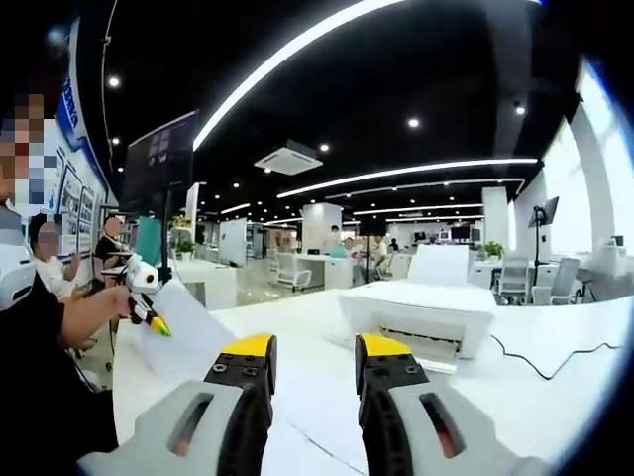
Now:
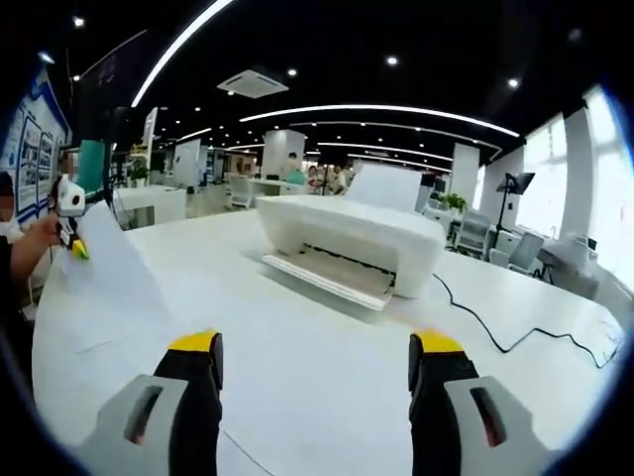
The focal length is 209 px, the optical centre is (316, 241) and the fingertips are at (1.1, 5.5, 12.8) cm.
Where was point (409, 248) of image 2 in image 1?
[472, 322]
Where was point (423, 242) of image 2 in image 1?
[482, 314]
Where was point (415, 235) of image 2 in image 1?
[476, 311]
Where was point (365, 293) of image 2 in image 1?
[438, 361]
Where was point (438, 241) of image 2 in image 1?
[493, 312]
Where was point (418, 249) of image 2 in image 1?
[478, 320]
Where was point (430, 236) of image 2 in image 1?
[487, 309]
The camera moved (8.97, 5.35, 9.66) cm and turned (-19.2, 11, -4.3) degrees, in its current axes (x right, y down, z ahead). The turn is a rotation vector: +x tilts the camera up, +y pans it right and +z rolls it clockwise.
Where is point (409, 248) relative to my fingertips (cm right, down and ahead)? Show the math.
Match in image 1: (472, 322)
Lens distortion: too large to triangulate
Estimated depth: about 31.1 cm
Right of the camera: about 15.0 cm
Down from the camera: about 1.2 cm
From the fingertips = (right, down, depth) - fingertips = (15.0, 1.2, 31.1) - (1.1, 5.5, 12.8) = (13.9, -4.3, 18.3) cm
Between the fingers? no
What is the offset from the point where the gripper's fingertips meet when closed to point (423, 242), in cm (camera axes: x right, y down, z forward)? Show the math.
Match in image 1: (482, 314)
Lens distortion: too large to triangulate
Estimated depth: about 29.4 cm
Right of the camera: about 16.7 cm
Down from the camera: about 0.2 cm
From the fingertips = (right, down, depth) - fingertips = (16.7, 0.2, 29.4) - (1.1, 5.5, 12.8) = (15.6, -5.3, 16.6) cm
Between the fingers? no
